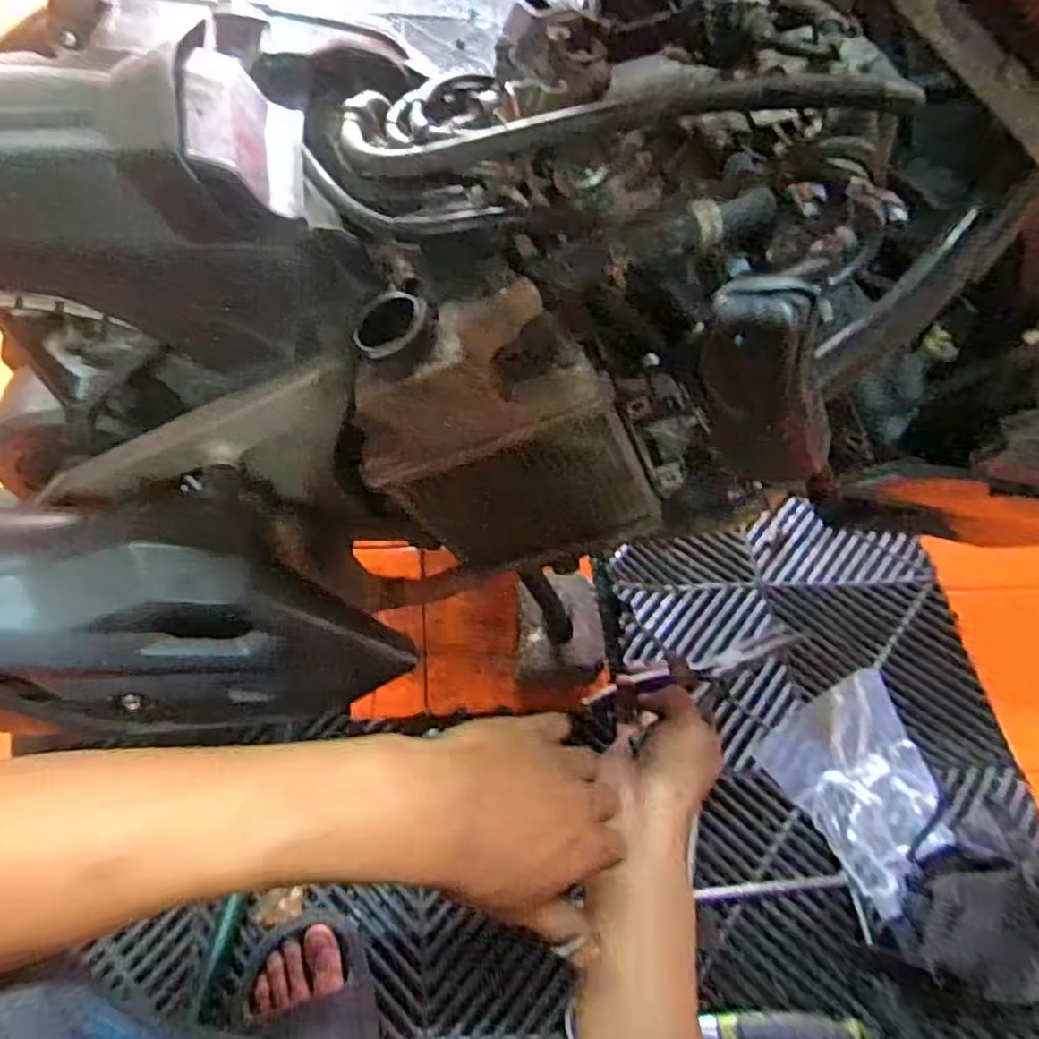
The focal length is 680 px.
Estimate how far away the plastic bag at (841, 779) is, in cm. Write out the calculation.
Edges: (764, 736), (901, 914)
True size: about 21.4 cm
Apparent size = sqrt((901 - 764)^2 + (914 - 736)^2) = 225 px
Distance = focal length * true size / apparent size = 680 * 21.4 / 225 = 64.7 cm
